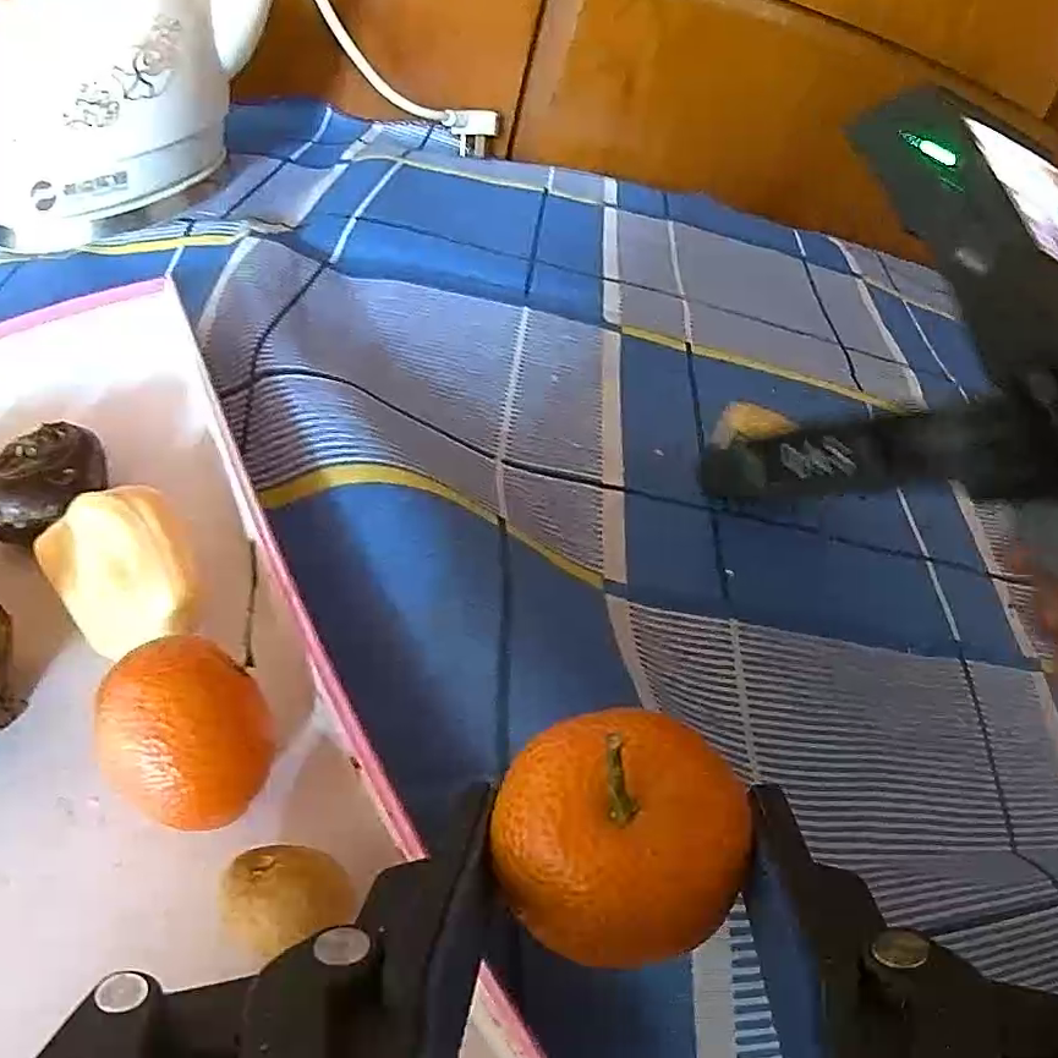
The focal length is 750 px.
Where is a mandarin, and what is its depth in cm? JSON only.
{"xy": [618, 838], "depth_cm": 9.6}
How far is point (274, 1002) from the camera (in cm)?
6.3
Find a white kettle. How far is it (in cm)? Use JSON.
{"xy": [91, 91], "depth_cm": 22.4}
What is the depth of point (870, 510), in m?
0.301
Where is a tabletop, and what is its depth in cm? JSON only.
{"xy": [820, 694], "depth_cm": 22.8}
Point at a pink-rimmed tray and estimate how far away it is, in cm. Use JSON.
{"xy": [316, 669], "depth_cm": 15.3}
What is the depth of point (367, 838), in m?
0.158
